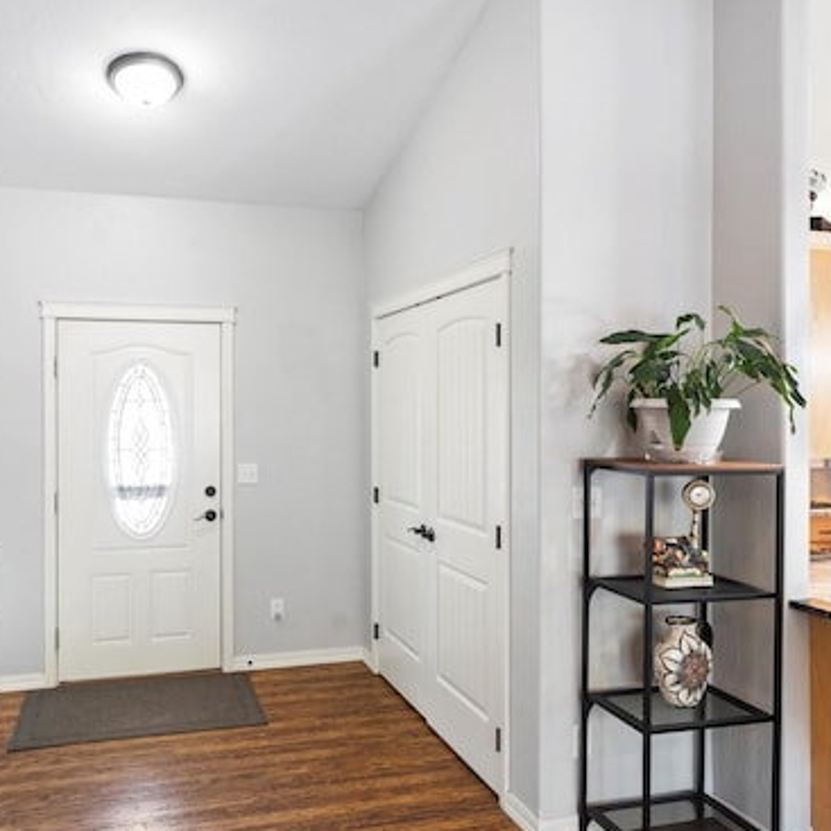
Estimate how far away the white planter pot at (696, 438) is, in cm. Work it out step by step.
Opposite edges: (630, 405), (740, 405)
True size ≈ 36.2 cm
Size in pixels = 740 − 630 = 110 px
Focal length ≈ 740 px
Distance from the camera = focal length × true size / size in pixels = 740 × 36.2 / 110 = 243.5 cm
